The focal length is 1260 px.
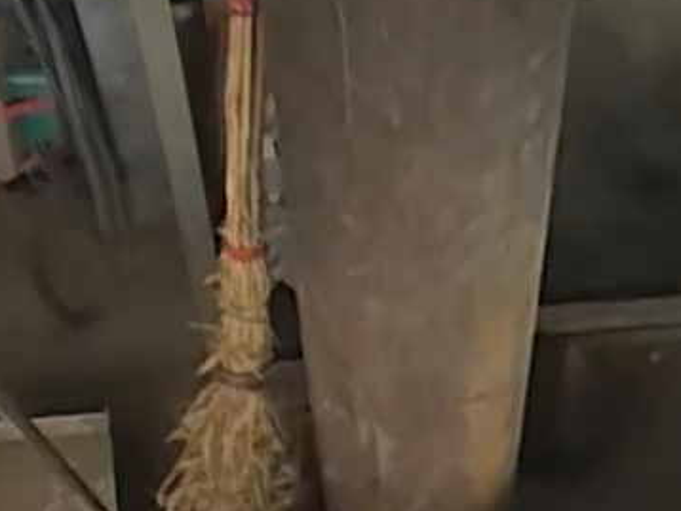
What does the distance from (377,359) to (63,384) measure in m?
0.64

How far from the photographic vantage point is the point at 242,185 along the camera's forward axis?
1166mm

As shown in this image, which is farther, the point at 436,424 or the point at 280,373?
the point at 280,373

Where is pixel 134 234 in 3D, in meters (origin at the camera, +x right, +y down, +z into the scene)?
(-0.286, -0.029, 1.744)

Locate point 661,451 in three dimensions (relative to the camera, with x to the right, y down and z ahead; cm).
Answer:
(41.3, 25.3, 163.1)

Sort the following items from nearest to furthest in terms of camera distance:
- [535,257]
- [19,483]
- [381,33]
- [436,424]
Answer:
[381,33] → [535,257] → [436,424] → [19,483]

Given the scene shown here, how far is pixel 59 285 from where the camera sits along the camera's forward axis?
1.77 m

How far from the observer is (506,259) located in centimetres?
96.8

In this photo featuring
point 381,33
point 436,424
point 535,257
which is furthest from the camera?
point 436,424

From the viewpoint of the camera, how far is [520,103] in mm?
837

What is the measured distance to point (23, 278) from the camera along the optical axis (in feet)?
5.91

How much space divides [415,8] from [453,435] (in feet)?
1.60

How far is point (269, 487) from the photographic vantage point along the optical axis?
1310 millimetres

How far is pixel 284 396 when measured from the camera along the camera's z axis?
1562mm

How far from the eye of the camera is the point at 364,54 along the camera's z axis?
2.679 feet

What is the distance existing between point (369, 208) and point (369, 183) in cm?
2.0

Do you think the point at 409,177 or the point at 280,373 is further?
the point at 280,373

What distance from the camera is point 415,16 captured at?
77.7 cm

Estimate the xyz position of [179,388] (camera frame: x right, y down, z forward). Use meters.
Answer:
(-0.184, 0.153, 1.442)

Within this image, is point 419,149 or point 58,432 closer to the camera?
point 419,149

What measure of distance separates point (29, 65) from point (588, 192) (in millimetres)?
748

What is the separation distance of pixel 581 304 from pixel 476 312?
66.5cm

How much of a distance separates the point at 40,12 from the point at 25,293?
0.44m
